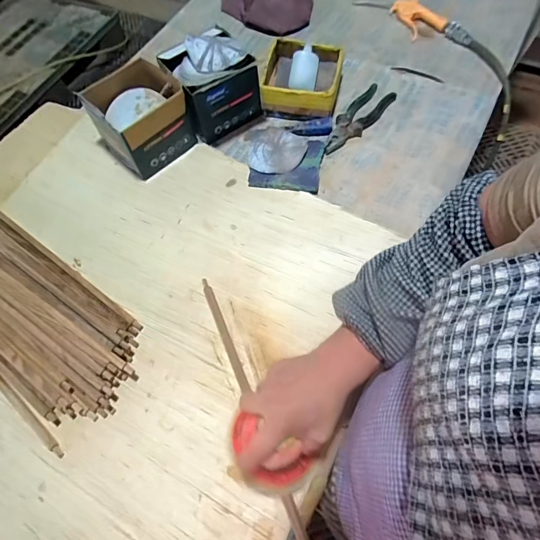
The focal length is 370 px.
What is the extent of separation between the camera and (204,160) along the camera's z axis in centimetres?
67.8

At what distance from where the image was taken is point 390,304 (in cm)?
34.7

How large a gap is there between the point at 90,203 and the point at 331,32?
621 mm

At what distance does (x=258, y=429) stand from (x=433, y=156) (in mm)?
534

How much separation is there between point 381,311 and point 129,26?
218.6 centimetres

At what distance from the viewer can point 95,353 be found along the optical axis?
506mm

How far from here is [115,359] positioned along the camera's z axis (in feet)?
1.66

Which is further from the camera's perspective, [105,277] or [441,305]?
[105,277]

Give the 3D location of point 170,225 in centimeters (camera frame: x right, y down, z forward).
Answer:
(-16.6, -7.5, 61.9)

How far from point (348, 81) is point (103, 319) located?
638mm

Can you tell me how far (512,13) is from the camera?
0.77m

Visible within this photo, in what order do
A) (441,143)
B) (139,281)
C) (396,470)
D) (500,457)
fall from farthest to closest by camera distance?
(441,143) > (139,281) > (396,470) > (500,457)

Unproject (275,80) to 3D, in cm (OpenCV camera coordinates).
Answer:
(1.0, -37.5, 73.4)

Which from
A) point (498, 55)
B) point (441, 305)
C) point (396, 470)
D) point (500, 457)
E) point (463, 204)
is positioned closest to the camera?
point (500, 457)

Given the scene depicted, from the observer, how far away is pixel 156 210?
632 millimetres

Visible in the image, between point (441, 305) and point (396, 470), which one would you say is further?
point (396, 470)

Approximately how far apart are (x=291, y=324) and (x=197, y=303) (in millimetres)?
145

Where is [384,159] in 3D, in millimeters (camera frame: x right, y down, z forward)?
(199, -193, 646)

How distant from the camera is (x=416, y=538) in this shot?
0.703 feet

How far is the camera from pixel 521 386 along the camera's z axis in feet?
0.56

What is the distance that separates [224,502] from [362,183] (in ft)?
1.68

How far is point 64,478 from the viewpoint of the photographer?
1.538ft

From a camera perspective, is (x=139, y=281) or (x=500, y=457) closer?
(x=500, y=457)
